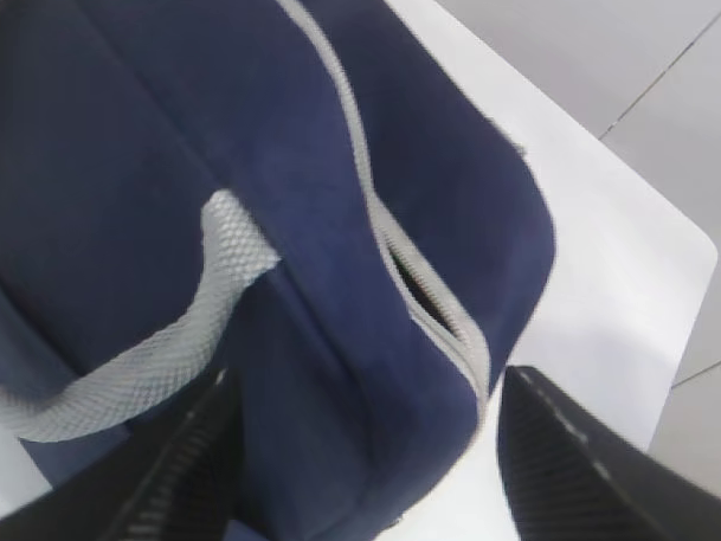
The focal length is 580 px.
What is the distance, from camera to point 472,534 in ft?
1.148

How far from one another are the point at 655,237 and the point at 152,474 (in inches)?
25.50

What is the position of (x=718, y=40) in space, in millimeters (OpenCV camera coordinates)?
(443, -285, 720)

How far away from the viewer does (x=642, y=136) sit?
2.717ft

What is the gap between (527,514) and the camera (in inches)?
4.15

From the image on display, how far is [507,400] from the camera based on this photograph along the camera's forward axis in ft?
0.378

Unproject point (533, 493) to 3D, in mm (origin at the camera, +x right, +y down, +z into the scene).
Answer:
(30, 38, 102)

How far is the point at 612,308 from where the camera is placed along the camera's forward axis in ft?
1.726

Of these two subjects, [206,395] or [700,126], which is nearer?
[206,395]

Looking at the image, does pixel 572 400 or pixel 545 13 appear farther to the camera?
pixel 545 13

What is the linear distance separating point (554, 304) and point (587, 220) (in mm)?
139

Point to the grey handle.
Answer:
(161, 346)

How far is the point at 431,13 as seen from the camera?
0.693 meters

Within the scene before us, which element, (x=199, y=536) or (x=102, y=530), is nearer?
(x=102, y=530)

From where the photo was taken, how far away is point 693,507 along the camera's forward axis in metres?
0.072

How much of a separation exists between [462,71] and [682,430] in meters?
0.753

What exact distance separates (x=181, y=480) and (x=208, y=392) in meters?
0.019

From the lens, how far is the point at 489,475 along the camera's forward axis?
14.87 inches
